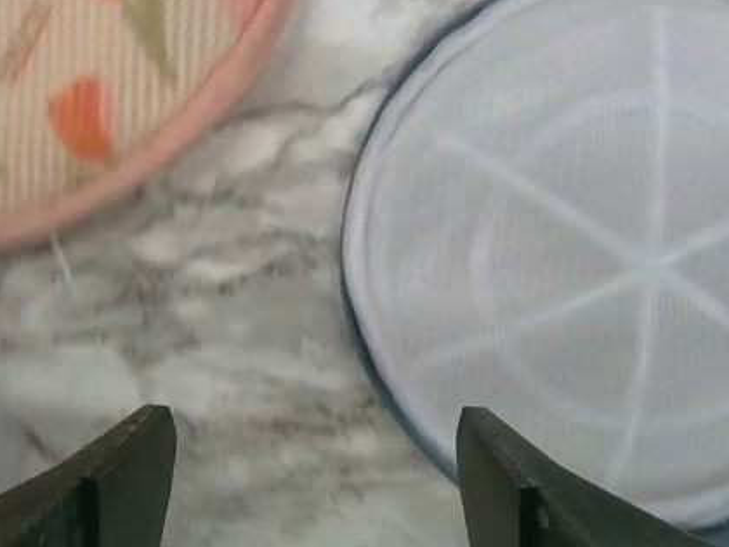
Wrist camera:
[request] What is the true 3D distance from the bag at (646, 256) to pixel (176, 342)? (in cm) Just the number.
[reply] 14.1
[request] What is the true 3D distance from pixel (158, 292) to pixel (676, 80)? (in cm) Just the number.
[reply] 16.0
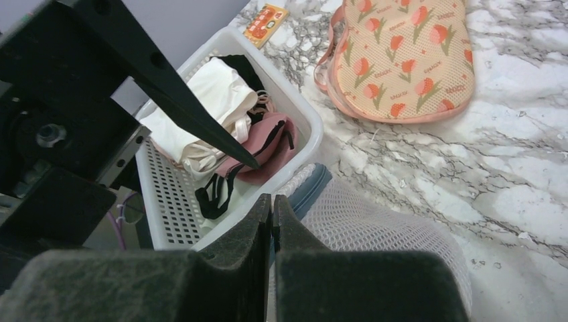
[request] What is the true 3D distance from pixel (437, 153) to pixel (382, 261)? (in cm) Just the number.
[reply] 35.2
[request] What is the true 3D distance from pixel (35, 194) to pixel (438, 30)? (in cm) Just the number.
[reply] 44.3
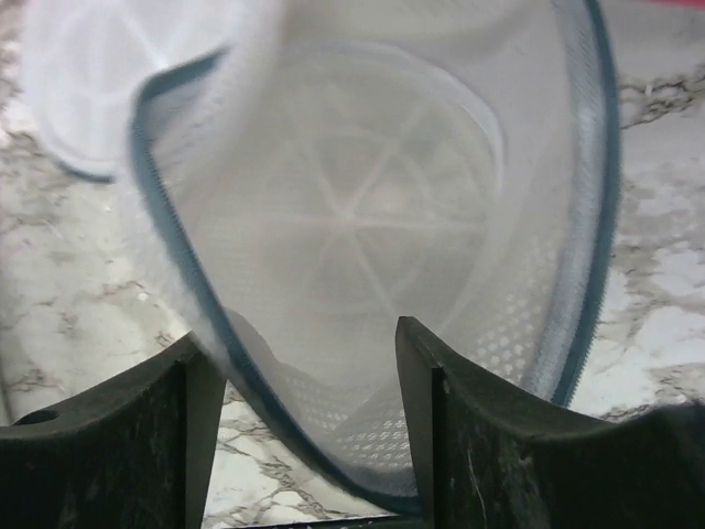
[request] What is the true 3D distance from pixel (662, 157) to the empty laundry bag at (348, 220)? (in cm) Just the number.
[reply] 15.1
[request] What is the true 3D distance from pixel (366, 342) to pixel (1, 25)? (in cm) Just the number.
[reply] 25.7
